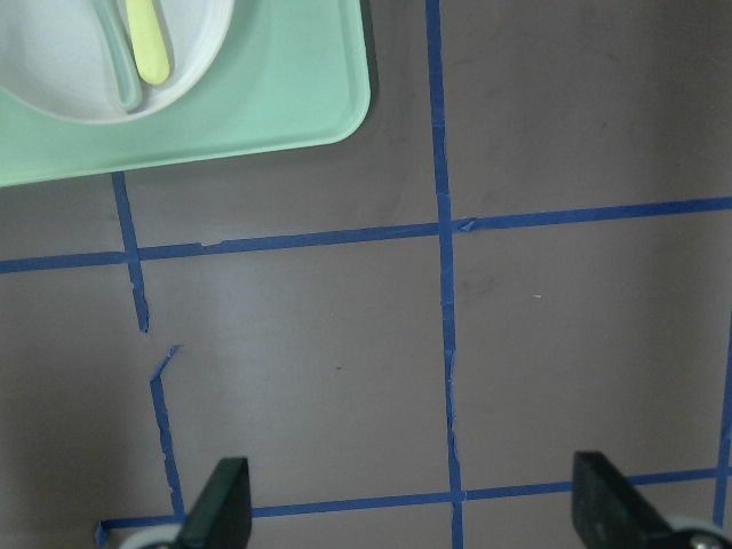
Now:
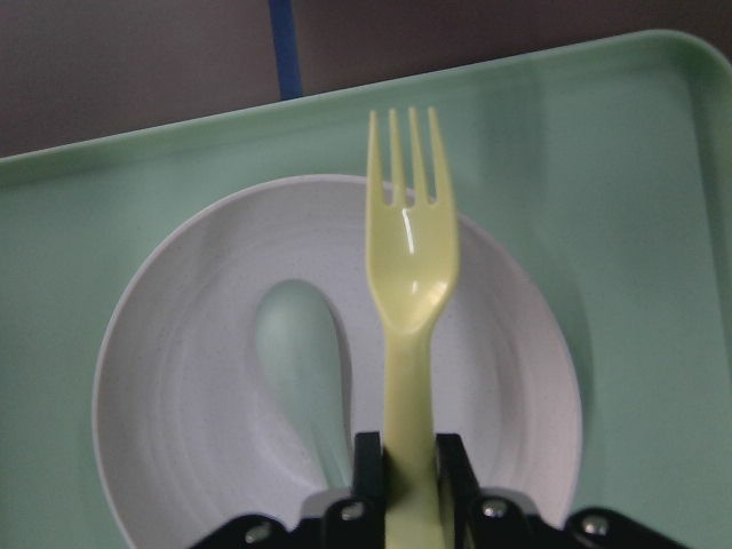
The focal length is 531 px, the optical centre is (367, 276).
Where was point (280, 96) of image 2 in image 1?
out of view
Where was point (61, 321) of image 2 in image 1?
out of view
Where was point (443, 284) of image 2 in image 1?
out of view
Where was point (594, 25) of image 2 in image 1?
out of view
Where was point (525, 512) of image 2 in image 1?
on the gripper
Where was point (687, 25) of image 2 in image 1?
out of view
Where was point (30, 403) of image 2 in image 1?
out of view
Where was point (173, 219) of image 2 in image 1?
out of view
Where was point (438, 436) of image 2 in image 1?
on the gripper
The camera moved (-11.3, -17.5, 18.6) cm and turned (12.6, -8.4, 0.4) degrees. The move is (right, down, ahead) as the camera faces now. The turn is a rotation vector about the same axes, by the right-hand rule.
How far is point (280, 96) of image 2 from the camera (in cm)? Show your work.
Match in image 1: out of view, so can't triangulate
Depth ≈ 23.4 cm
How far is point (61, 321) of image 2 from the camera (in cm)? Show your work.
Match in image 1: out of view, so can't triangulate
Depth ≈ 25.0 cm
